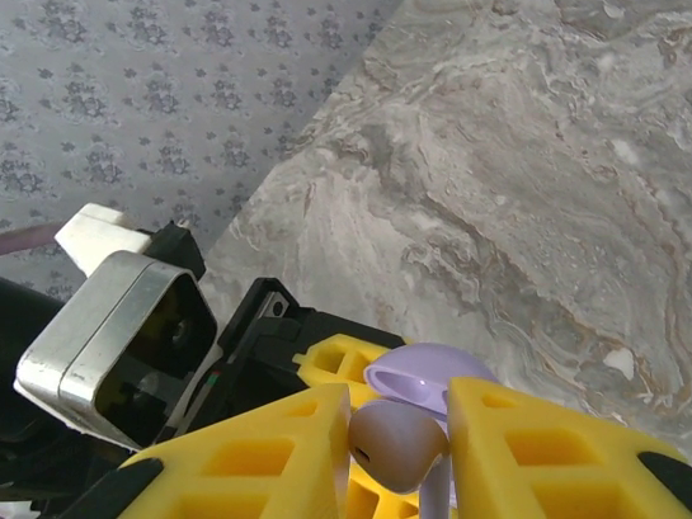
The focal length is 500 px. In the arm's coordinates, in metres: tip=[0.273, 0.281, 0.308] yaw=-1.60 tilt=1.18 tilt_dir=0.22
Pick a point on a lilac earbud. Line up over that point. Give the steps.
Lilac earbud: at (391, 449)
Where the gripper would land: (398, 402)
Error right in the image: about 0.001 m
Error up in the image: about -0.009 m
Image right, in the arm's axes = (cos(yaw), sin(yaw)) = (cos(-1.60), sin(-1.60)) = (-0.029, -1.000)
Image up, in the arm's axes = (-sin(yaw), cos(yaw)) = (1.000, -0.029)
Move = error right * image right + error up * image up = 0.001 * (-0.029, -1.000) + (-0.009) * (1.000, -0.029) = (-0.009, -0.001) m
Target = tip + move = (0.273, 0.281) + (-0.009, -0.001) = (0.264, 0.280) m
Distance to move = sqrt((-0.009)^2 + (-0.001)^2) = 0.009 m
Already lined up (within 0.02 m)? 0.009 < 0.02, so yes
